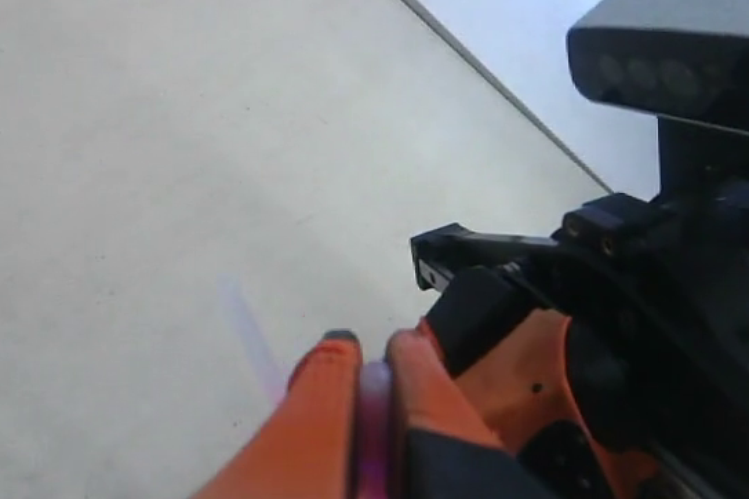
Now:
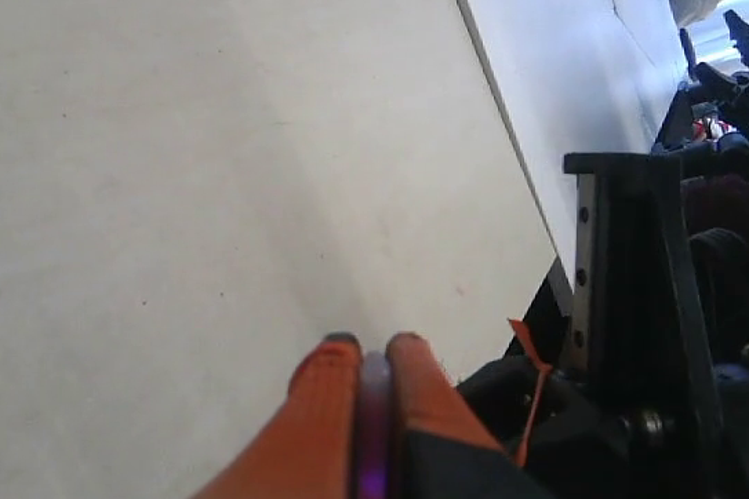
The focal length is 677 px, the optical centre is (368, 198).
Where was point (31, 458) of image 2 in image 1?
out of view
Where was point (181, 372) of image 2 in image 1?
hidden
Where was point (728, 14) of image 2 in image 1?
out of view
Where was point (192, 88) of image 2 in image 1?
[220, 223]
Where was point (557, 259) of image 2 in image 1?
hidden
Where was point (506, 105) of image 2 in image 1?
[530, 106]
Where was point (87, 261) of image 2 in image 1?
[178, 408]
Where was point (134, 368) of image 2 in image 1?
hidden
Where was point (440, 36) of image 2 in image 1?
[439, 74]
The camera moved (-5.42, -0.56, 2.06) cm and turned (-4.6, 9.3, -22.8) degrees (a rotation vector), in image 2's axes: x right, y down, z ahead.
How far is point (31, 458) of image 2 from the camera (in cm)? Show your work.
In image 1: out of view, so can't triangulate
Depth by eye: about 28.6 cm
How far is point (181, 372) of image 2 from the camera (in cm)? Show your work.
In image 1: hidden, so can't triangulate
Depth by eye: about 35.5 cm
